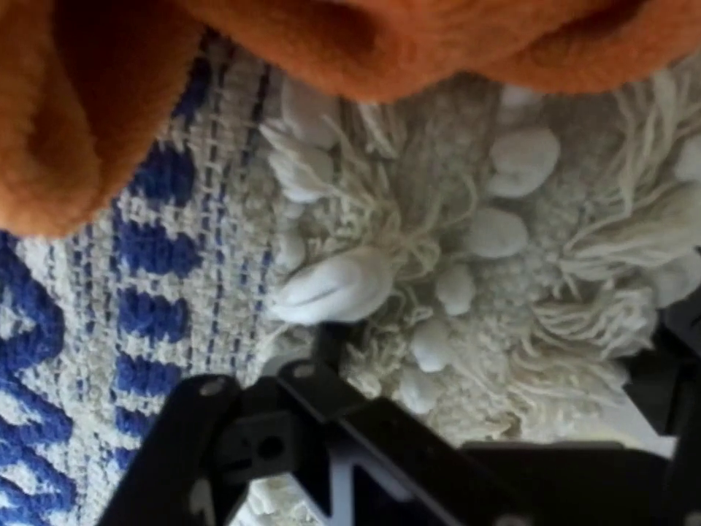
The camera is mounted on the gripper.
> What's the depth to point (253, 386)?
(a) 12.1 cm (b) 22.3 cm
(a)
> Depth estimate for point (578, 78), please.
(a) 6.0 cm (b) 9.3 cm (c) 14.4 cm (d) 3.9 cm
(b)
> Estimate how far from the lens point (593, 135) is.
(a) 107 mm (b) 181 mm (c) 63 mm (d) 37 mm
(a)
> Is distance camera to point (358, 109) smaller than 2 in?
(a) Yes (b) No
(b)
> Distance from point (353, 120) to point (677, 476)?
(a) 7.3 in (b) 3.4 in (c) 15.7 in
(b)
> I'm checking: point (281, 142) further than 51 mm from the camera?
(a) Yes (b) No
(a)
